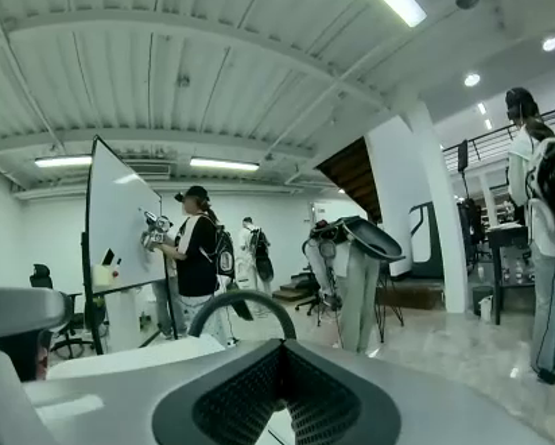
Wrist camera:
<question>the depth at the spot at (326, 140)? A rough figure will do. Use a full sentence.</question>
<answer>The spot at (326, 140) has a depth from the camera of 336 cm.</answer>
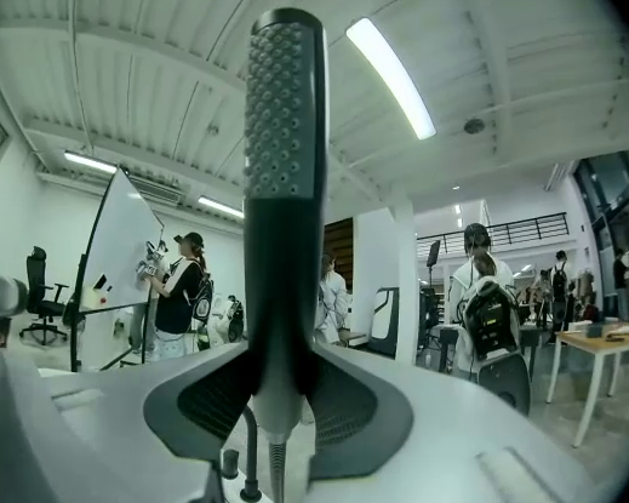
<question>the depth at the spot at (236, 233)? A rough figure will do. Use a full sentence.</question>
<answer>The spot at (236, 233) has a depth from the camera of 403 cm.</answer>
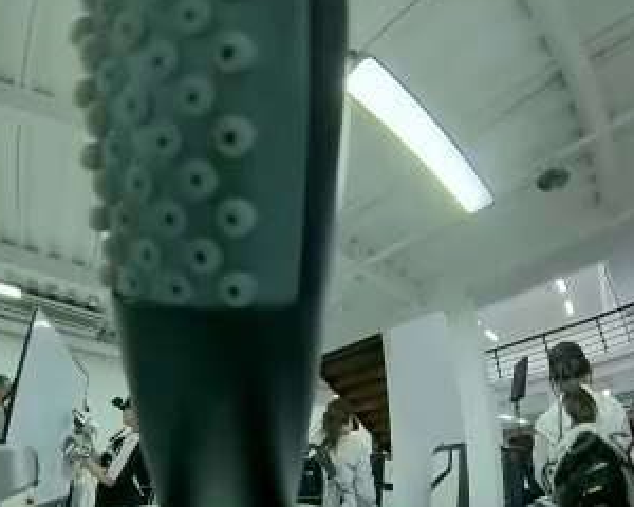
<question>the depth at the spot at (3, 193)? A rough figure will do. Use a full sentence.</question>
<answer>The spot at (3, 193) has a depth from the camera of 174 cm.</answer>
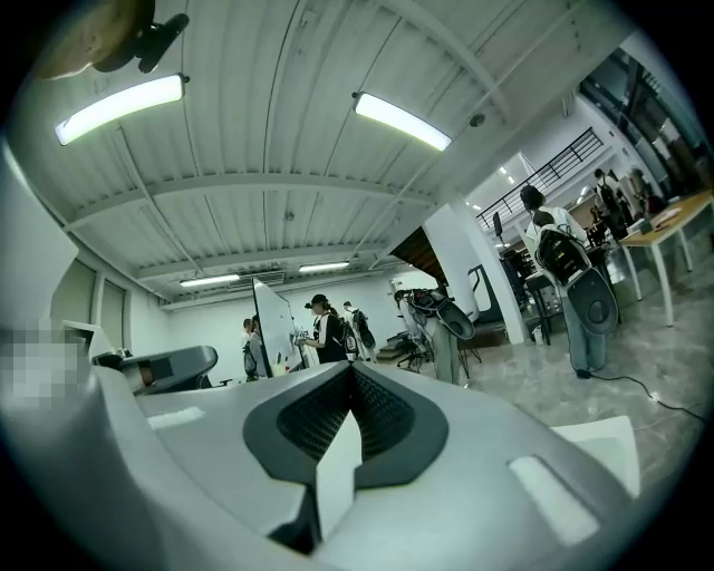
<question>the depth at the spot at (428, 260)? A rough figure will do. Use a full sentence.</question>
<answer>The spot at (428, 260) has a depth from the camera of 433 cm.</answer>
